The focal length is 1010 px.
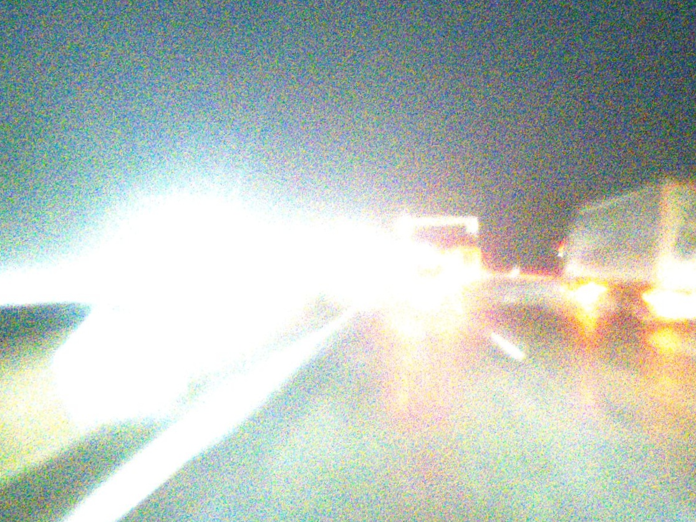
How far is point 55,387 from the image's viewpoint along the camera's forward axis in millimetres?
8662

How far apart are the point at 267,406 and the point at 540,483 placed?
4.49m

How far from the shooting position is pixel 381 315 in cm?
3096

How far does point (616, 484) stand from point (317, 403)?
4.63 meters

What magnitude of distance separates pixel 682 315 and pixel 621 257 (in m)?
2.18

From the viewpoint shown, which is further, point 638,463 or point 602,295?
point 602,295

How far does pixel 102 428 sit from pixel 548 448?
13.1ft

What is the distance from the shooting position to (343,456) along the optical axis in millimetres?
8346

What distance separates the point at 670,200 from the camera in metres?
25.9

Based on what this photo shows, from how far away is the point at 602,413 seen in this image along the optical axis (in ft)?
34.6

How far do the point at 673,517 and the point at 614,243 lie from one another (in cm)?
2070

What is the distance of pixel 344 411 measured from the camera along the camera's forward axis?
418 inches

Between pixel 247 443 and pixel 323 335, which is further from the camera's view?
pixel 323 335

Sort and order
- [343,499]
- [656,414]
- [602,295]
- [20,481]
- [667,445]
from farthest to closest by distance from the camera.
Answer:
1. [602,295]
2. [656,414]
3. [667,445]
4. [20,481]
5. [343,499]

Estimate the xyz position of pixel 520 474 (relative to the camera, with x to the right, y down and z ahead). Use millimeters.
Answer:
(1317, 1550, 7604)

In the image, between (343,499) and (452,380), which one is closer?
(343,499)

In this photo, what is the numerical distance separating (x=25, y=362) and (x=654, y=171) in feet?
69.2

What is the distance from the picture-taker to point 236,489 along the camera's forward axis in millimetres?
7115

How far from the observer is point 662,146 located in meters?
25.9

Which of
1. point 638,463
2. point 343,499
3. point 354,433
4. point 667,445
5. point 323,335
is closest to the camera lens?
point 343,499

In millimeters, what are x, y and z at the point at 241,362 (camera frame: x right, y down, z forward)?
(-1674, 1532, 16063)

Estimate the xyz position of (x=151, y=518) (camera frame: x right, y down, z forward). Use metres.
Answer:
(-1.20, 1.51, 6.31)

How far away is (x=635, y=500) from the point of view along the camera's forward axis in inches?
267
